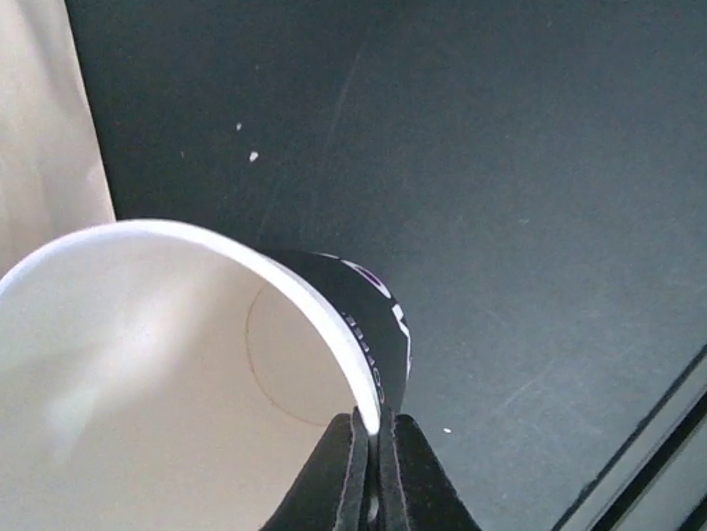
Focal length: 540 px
> quick check: the spot at [688, 512] or the spot at [108, 43] closer to cam? Answer in a sentence.
The spot at [688, 512] sits closer.
> Nearer to camera: the spot at [358, 426], or the spot at [116, 11]? Answer in a sentence.
The spot at [358, 426] is nearer the lens.
> So how far away from us is the spot at [183, 6] in this picture? Tell me briefly.
Close to 11.0 in.
> Please tell me the depth of the spot at [566, 512] as seen from the camera. Tell me briefly.
9.6 in from the camera.
> Please determine how far apart the spot at [358, 426] and the spot at [514, 86] are. Tell me briefly.
Looks like 8.9 in.
> At what distance from the camera does the spot at [514, 86] appear? Tell me briefly.
Estimated at 10.4 in.
> distance from the spot at [183, 6] to the spot at [688, 512]? Tell me briefly.
Just about 13.8 in.
